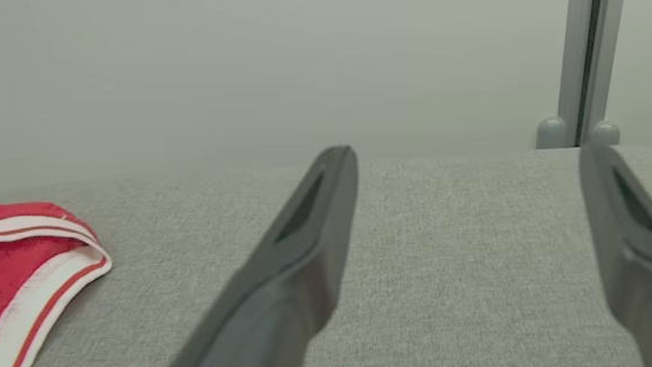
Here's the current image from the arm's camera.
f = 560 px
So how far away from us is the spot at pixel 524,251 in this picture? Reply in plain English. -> I'd estimate 0.297 meters.
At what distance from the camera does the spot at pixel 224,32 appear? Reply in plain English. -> About 0.694 meters.
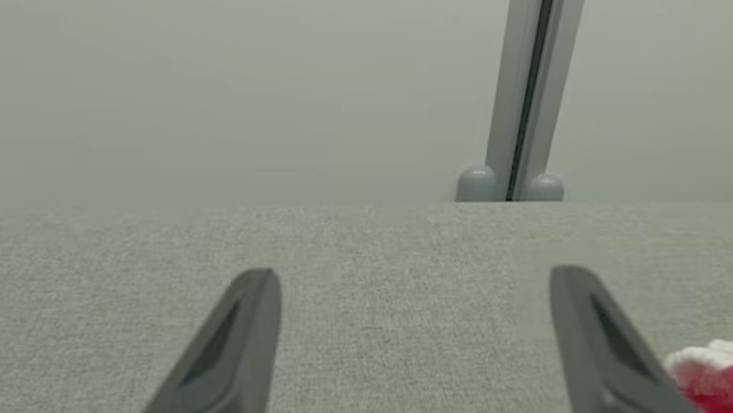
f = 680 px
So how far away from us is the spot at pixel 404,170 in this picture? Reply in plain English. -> I'd estimate 0.693 meters.
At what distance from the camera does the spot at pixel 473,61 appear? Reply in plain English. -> About 0.641 meters.
